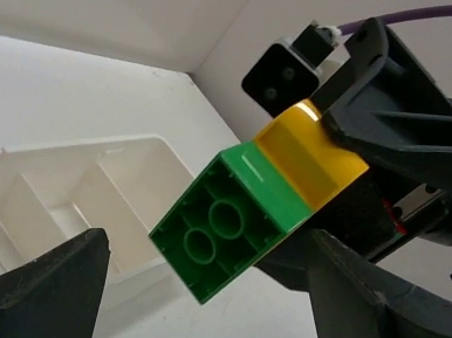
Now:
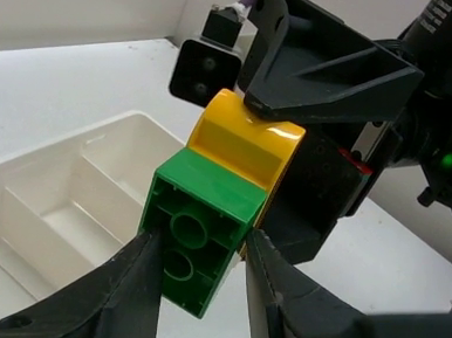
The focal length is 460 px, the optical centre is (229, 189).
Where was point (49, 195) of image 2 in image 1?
[55, 193]
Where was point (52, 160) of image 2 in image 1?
[70, 160]
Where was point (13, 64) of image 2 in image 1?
[43, 59]
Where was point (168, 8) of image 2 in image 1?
[196, 48]
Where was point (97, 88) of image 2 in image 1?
[116, 103]
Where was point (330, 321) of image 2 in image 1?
on the gripper
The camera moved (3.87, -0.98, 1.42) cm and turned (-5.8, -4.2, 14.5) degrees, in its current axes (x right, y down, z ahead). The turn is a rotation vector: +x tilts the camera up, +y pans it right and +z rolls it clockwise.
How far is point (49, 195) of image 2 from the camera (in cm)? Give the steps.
Match in image 1: (55, 193)
Lens distortion: small
With the camera's turn undone = (55, 193) rotated by (5.8, 4.2, -14.5) degrees = (93, 186)
Parallax in x = 93 - 49 = 44 px
Pixels from centre = 93 - 229 = -136 px
Depth = (focal length * move right - pixels from centre * move ahead) / parallax = (460 * 3.87 - (-136) * 1.42) / 44 = (1780.2 - (-193.12)) / 44 = 1973.32 / 44 = 44.8 cm
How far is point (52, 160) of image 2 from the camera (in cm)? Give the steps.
Match in image 1: (70, 160)
Lens distortion: small
With the camera's turn undone = (70, 160) rotated by (5.8, 4.2, -14.5) degrees = (98, 151)
Parallax in x = 98 - 52 = 46 px
Pixels from centre = 98 - 229 = -131 px
Depth = (focal length * move right - pixels from centre * move ahead) / parallax = (460 * 3.87 - (-131) * 1.42) / 46 = (1780.2 - (-186.02)) / 46 = 1966.22 / 46 = 42.7 cm
